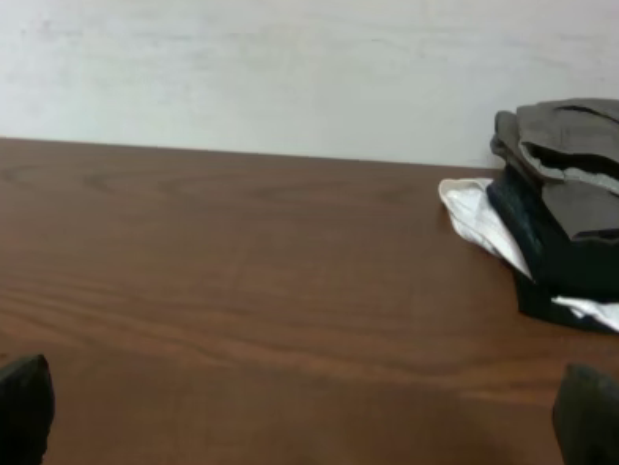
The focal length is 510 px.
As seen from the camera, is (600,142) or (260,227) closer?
(600,142)

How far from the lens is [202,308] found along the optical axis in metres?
0.39

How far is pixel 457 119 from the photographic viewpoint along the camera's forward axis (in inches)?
22.66

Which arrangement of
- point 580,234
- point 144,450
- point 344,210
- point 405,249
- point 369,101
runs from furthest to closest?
point 369,101, point 344,210, point 405,249, point 580,234, point 144,450

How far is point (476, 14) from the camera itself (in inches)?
20.31

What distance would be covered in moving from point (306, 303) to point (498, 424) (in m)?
0.16

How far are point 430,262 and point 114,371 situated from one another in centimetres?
26.1

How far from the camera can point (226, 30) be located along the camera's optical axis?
1.856 ft

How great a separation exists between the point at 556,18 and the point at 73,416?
1.788ft

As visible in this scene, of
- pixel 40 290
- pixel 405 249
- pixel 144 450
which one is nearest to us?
pixel 144 450

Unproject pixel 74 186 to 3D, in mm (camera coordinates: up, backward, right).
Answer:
(51, -557, -259)

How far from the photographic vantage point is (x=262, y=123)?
0.62m

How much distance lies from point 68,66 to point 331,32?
330 mm

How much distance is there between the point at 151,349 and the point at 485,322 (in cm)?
23.6

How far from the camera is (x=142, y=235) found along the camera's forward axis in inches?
18.57

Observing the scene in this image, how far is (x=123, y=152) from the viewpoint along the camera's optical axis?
0.64 meters

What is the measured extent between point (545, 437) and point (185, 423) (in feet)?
0.67

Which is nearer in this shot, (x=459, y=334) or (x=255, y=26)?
(x=459, y=334)

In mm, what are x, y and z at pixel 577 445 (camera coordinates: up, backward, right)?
(-37, -90, 47)

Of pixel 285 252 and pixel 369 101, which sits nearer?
pixel 285 252

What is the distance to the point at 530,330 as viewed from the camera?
36.6 centimetres

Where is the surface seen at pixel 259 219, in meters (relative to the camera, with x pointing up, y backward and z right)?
(0.013, -0.498, -0.049)

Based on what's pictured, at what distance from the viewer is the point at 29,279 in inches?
16.31
